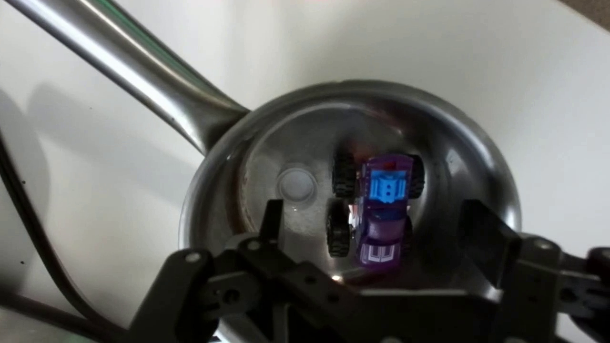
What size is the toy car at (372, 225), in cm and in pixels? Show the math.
True size ≈ 6.5 cm
Opposite edges: (368, 267), (380, 154)
Size in pixels = √((380 − 368)² + (267 − 154)²) = 114 px
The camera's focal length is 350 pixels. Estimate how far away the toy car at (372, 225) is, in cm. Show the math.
Depth = focal length × true size / size in pixels = 350 × 6.5 / 114 = 20.0 cm
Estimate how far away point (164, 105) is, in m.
0.139
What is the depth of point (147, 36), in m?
0.128
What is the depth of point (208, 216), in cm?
17.8
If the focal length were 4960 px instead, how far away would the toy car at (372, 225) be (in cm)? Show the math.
Depth = focal length × true size / size in pixels = 4960 × 6.5 / 114 = 282.8 cm
